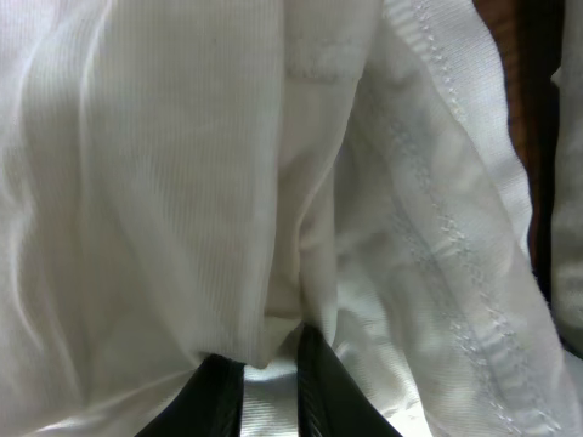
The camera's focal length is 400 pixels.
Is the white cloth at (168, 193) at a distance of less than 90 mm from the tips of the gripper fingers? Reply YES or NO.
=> YES.
